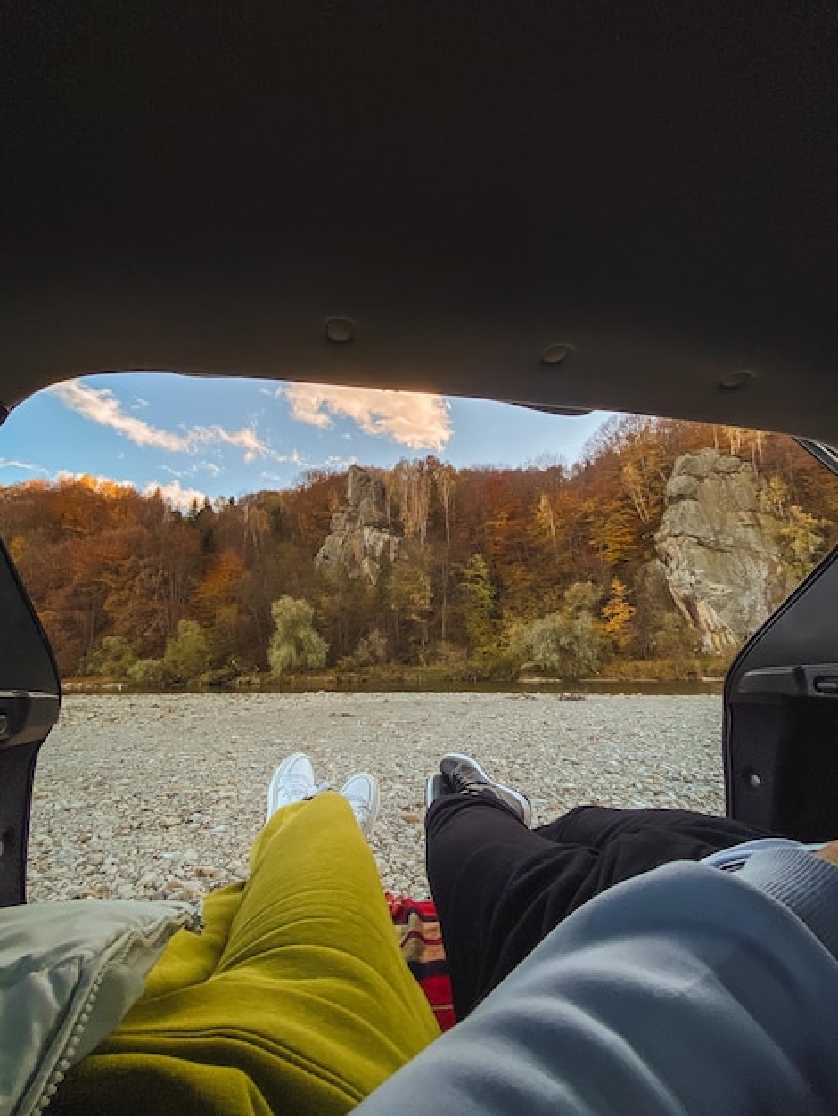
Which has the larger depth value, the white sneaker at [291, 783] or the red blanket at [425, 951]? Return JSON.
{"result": "white sneaker"}
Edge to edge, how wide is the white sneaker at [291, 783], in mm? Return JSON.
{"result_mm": 84}
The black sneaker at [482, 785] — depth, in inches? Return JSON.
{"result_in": 47.1}
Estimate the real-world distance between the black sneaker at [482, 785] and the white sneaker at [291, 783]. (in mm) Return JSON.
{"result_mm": 377}
